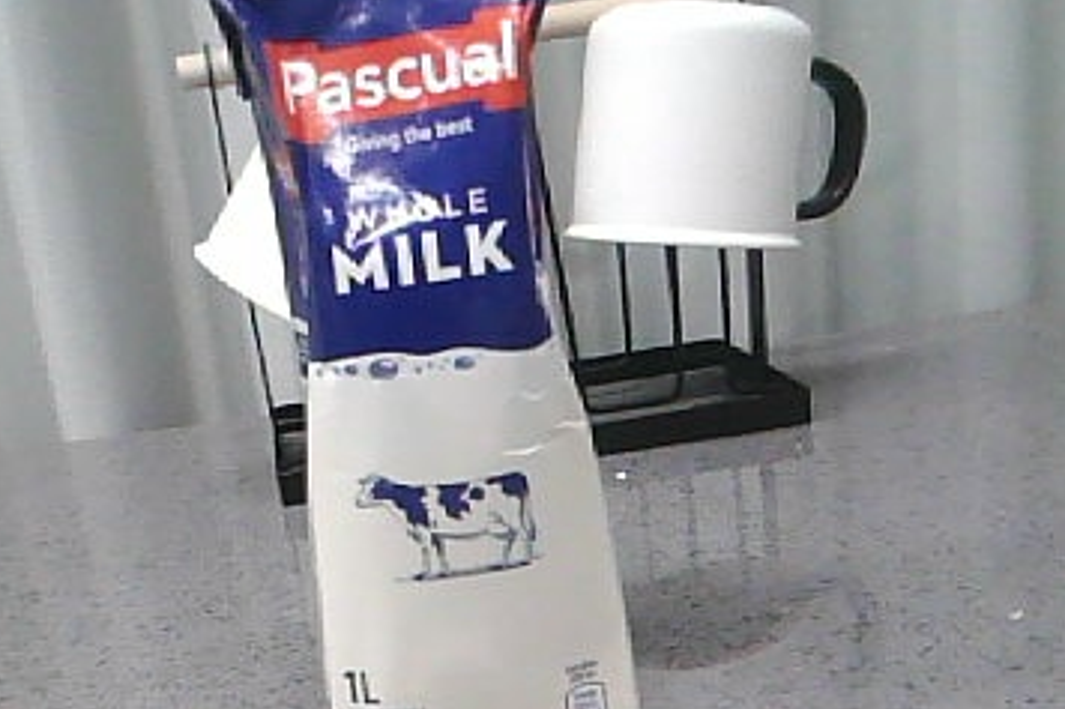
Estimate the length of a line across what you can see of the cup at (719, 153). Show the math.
Real size ≈ 8.5 cm
Opposite edges: (714, 247), (727, 5)
Size in the image = √((727 - 714)² + (247 - 5)²) = 242 px
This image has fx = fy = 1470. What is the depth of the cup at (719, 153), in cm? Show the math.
Depth = focal length · real size / size in the image = 1470 · 8.5 / 242 = 51.6 cm
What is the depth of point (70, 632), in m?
0.49
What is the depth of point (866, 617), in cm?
42.5
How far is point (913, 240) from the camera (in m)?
0.78
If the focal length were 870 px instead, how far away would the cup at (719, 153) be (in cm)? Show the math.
Depth = focal length · real size / size in the image = 870 · 8.5 / 242 = 30.6 cm
